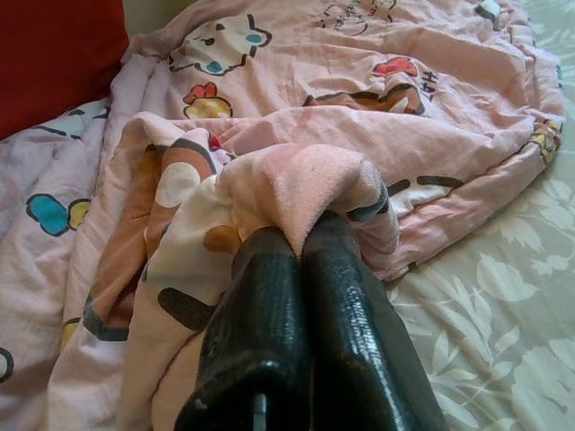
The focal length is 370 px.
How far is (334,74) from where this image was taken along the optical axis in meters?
0.56

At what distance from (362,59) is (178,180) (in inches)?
16.32

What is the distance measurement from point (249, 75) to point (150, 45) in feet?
0.89

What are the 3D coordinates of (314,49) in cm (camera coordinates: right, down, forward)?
(5.0, -28.2, 61.7)

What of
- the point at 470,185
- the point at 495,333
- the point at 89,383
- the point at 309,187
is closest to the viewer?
the point at 309,187

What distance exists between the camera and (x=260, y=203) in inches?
3.72

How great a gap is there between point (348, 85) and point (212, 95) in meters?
0.21

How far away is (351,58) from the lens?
1.921 feet

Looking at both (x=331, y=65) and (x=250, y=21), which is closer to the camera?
(x=331, y=65)

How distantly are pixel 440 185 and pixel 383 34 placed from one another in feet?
1.17

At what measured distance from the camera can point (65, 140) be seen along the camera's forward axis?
18.03 inches

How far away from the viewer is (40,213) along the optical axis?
0.36m

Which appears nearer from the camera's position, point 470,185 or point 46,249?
point 46,249

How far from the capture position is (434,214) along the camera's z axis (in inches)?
14.97

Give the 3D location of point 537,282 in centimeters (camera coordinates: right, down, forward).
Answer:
(25.2, 6.9, 35.4)

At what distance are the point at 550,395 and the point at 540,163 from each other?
0.25 metres

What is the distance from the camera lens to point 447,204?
38.4 centimetres

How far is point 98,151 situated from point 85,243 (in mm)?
170

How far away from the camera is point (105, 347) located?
0.26m

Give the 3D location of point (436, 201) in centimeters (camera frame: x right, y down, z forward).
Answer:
(16.4, -1.2, 38.8)

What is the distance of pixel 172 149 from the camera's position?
0.32 metres

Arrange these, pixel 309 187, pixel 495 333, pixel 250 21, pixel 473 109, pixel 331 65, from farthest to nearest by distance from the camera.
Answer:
pixel 250 21, pixel 331 65, pixel 473 109, pixel 495 333, pixel 309 187

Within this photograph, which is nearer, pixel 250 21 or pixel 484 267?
pixel 484 267
